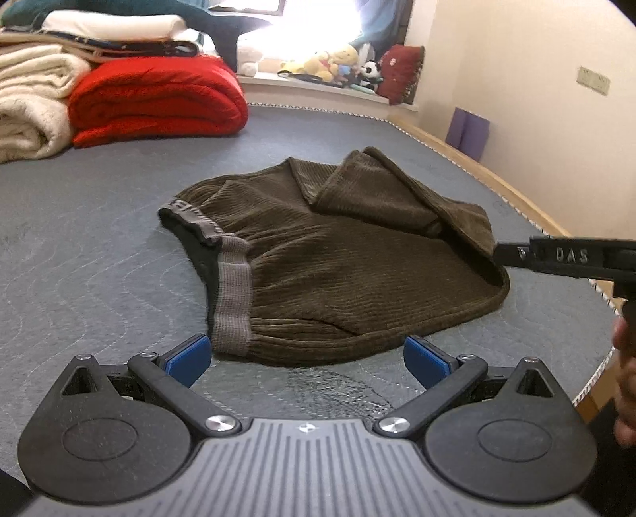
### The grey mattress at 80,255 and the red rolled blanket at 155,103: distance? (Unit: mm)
Close to 567 millimetres.

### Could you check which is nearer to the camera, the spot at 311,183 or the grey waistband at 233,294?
The grey waistband at 233,294 is nearer the lens.

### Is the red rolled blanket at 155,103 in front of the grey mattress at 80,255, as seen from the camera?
no

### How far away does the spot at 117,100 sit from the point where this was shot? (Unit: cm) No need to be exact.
Approximately 60 centimetres.

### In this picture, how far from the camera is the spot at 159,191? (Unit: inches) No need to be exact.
19 inches.

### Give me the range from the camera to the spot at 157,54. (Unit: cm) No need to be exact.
Maybe 65 centimetres.

